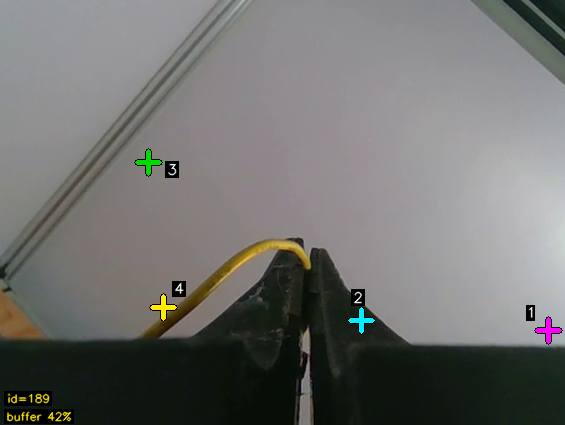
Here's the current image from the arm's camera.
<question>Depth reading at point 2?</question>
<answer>That's 8.7 cm.</answer>
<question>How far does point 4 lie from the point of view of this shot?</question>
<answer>Estimated at 92.4 cm.</answer>
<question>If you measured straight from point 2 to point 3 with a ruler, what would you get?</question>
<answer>87.1 cm or so.</answer>
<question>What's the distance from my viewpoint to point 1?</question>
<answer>It's about 79.7 cm away.</answer>
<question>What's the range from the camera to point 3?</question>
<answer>Point 3 sits about 91.0 cm away.</answer>
